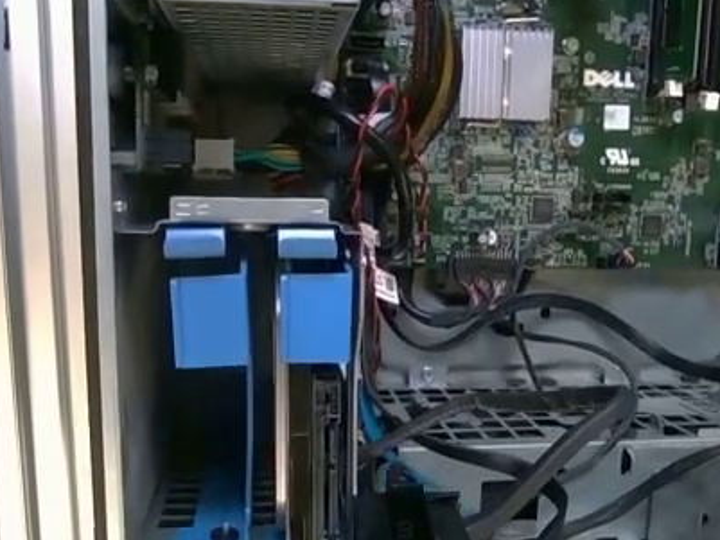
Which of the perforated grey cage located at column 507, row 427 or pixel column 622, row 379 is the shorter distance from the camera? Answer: perforated grey cage located at column 507, row 427
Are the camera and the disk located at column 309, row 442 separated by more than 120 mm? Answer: yep
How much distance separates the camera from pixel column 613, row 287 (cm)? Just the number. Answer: 37.3
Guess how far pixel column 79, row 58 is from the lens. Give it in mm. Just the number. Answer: 176
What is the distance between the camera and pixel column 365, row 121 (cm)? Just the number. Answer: 25.6
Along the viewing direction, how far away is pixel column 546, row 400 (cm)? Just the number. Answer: 32.4
